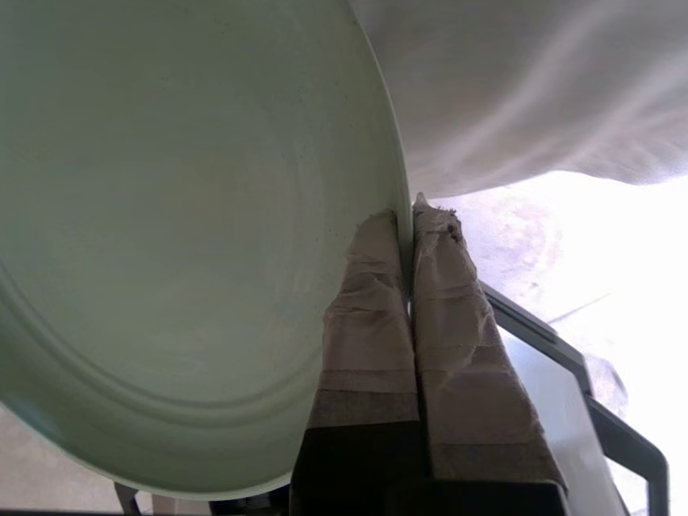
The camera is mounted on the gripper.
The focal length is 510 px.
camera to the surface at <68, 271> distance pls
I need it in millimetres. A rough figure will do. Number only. 205
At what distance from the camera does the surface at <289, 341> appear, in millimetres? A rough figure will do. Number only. 182
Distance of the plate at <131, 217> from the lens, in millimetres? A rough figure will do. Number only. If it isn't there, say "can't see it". 196
